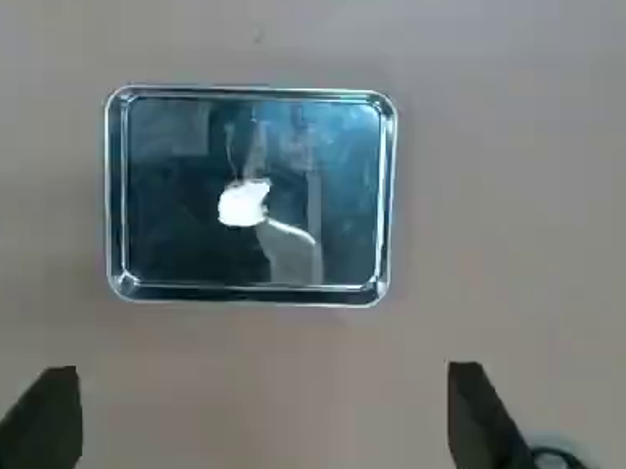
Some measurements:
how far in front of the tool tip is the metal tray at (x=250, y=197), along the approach Roughly 43.2 cm ahead of the tips.
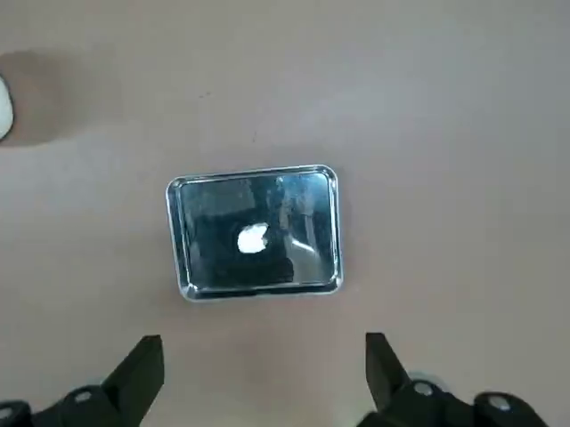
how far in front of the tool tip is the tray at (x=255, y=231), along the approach Roughly 39.7 cm ahead of the tips.
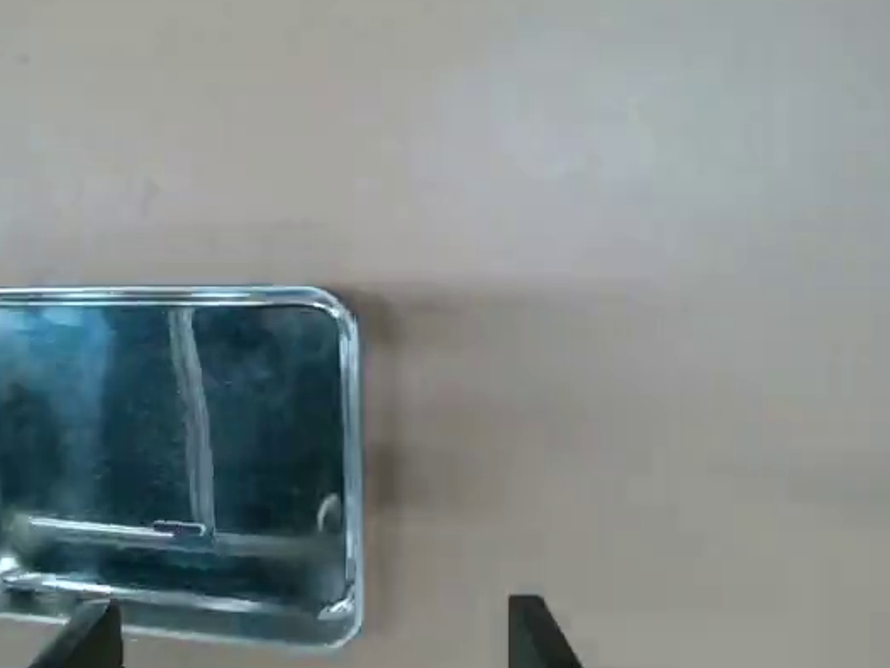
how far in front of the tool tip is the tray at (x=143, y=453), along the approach Roughly 22.8 cm ahead of the tips.
